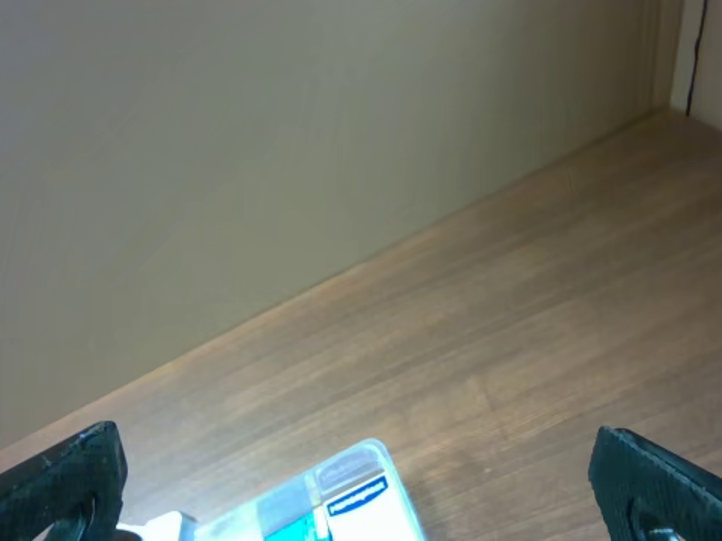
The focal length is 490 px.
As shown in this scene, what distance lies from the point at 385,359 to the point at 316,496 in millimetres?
204

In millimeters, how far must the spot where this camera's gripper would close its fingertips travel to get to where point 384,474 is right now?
462

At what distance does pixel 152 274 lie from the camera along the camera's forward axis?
0.72 metres

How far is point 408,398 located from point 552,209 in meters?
0.36

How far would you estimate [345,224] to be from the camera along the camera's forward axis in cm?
75.8

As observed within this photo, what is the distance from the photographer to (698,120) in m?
0.72

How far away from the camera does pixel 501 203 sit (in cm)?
78.0

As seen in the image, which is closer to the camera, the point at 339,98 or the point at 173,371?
the point at 339,98

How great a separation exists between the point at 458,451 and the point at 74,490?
0.52 m

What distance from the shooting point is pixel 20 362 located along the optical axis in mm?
759

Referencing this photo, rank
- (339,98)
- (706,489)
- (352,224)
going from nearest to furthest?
(706,489)
(339,98)
(352,224)

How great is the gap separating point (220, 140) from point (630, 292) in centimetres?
54.2

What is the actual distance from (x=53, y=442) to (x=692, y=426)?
0.94m

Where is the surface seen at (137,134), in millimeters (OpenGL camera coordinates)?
(-264, 161, -579)

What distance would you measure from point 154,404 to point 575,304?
0.66 metres

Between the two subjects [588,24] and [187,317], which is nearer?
[588,24]

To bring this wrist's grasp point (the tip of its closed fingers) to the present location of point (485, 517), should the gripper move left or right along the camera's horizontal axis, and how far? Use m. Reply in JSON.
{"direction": "right", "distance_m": 0.125}

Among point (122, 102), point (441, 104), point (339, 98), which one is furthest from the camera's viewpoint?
point (441, 104)

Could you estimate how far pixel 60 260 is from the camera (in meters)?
0.66

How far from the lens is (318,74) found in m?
0.59

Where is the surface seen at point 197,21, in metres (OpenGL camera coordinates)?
(-0.173, 0.265, -0.518)

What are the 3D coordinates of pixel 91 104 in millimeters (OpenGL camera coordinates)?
(-299, 184, -542)

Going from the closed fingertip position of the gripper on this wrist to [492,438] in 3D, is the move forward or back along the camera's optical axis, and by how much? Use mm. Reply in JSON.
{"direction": "forward", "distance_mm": 449}

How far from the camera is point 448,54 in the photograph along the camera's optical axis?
62.0 cm

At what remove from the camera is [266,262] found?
0.77 metres

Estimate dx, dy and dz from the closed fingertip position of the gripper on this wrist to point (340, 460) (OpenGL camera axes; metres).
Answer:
(-0.022, -0.165, -0.416)

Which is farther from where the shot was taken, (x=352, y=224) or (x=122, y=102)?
(x=352, y=224)
